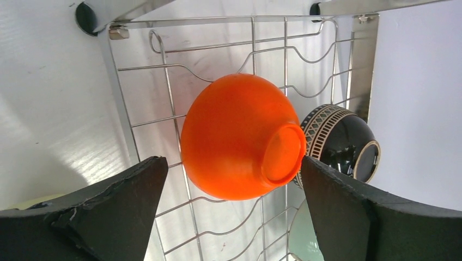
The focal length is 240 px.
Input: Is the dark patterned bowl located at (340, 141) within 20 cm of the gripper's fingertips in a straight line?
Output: Yes
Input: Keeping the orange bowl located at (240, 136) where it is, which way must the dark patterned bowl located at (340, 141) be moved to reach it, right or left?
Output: Left
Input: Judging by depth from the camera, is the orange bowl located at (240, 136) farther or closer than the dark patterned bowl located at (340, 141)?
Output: Closer
